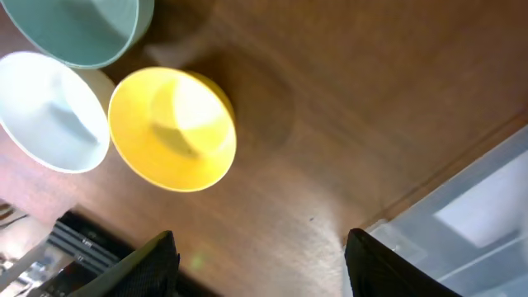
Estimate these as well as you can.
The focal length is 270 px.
Operator: In the camera's view, would moving the gripper a little to the left bring it sideways nearer to the white cup @ (55,96)?
Robot: yes
Operator: With y measured downward from the top of the image, whose center has the lower y number, the white cup @ (55,96) or the teal cup @ (85,31)?
Robot: the teal cup
Operator: Someone sharing the camera's viewpoint is told to glance toward the teal cup @ (85,31). With 12 o'clock straight ahead, should they glance nearer 3 o'clock or 9 o'clock?
Robot: 9 o'clock
